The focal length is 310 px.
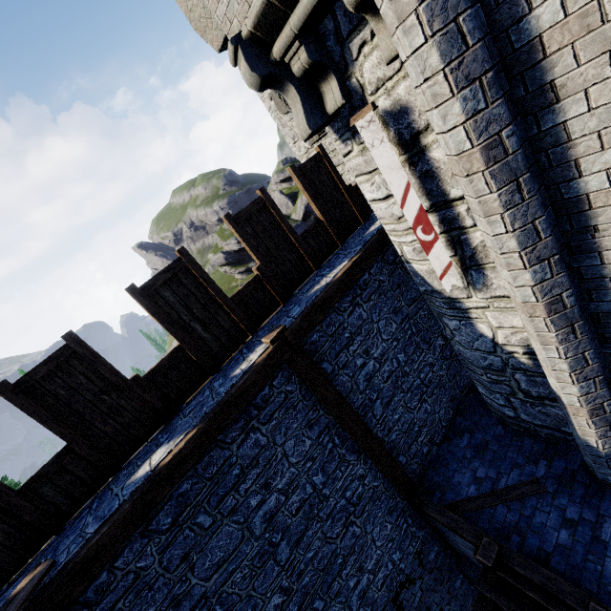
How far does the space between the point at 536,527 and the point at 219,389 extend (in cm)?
587

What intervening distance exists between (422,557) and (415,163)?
828 cm

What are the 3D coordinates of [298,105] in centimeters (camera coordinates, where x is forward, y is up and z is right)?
(413, 270, -10)

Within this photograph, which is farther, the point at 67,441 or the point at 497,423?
the point at 497,423

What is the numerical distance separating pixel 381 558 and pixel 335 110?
324 inches

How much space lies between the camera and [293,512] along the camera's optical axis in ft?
17.2

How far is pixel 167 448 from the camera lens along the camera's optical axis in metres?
4.34

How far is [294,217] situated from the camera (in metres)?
53.5

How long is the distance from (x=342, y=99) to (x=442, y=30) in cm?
152

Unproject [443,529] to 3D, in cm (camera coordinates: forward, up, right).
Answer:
(664, -487, 300)

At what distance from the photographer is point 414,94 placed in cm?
345

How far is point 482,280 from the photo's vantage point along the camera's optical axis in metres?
4.57

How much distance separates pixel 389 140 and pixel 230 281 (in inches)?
2322

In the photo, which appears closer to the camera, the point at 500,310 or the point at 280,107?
the point at 500,310

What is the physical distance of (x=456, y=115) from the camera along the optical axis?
2.81m

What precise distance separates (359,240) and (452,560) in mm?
8223

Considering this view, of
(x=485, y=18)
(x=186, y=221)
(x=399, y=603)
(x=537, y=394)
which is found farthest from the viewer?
(x=186, y=221)

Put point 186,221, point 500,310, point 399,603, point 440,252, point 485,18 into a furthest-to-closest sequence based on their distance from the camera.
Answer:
1. point 186,221
2. point 399,603
3. point 500,310
4. point 440,252
5. point 485,18

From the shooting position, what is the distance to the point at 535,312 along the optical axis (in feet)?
12.1

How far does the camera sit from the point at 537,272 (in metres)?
3.38

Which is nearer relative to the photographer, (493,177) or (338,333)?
(493,177)

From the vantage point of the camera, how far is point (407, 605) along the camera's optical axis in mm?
6707

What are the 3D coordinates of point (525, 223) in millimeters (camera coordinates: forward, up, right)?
(3154, 843, 2272)
